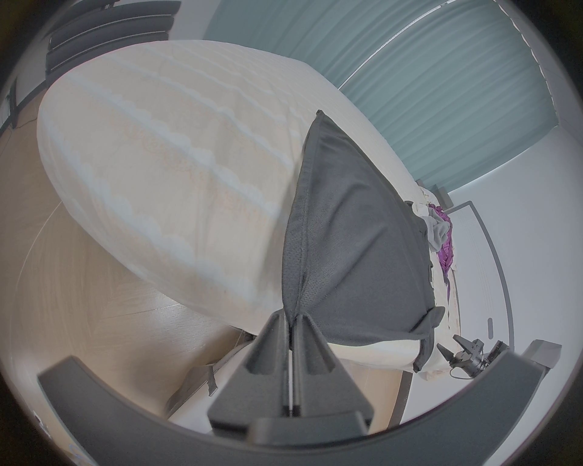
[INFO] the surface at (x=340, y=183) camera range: 22.6cm
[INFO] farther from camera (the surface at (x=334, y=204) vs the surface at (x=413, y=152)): the surface at (x=413, y=152)
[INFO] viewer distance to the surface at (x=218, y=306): 11.8cm
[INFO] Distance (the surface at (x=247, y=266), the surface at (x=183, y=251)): 4.9cm
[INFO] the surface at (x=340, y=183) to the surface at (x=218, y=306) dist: 22.0cm
